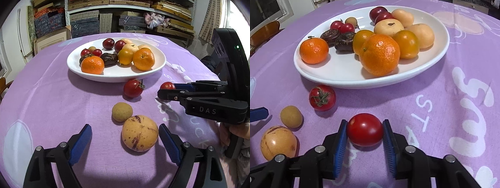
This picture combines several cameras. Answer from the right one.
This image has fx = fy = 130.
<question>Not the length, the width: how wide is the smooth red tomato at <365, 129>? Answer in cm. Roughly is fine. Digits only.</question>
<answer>3</answer>
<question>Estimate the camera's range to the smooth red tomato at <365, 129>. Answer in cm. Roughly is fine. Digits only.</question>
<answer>10</answer>
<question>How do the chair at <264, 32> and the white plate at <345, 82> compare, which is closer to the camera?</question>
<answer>white plate</answer>
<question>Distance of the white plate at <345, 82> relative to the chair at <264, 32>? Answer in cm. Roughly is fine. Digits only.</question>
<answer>111</answer>
